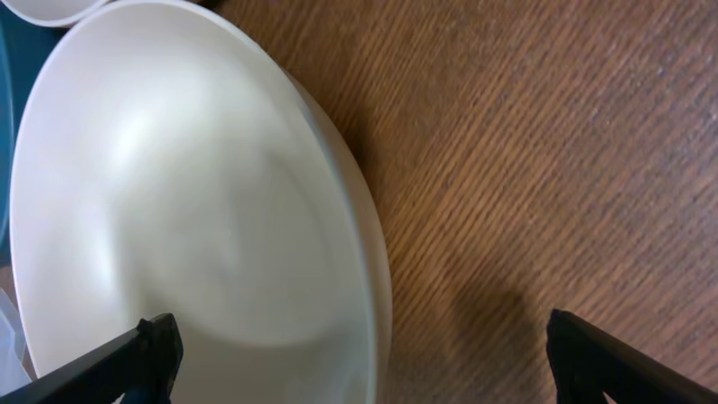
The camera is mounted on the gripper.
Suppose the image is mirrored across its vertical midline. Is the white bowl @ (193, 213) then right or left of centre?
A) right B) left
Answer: A
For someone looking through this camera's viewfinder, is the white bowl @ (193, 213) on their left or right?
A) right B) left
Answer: B
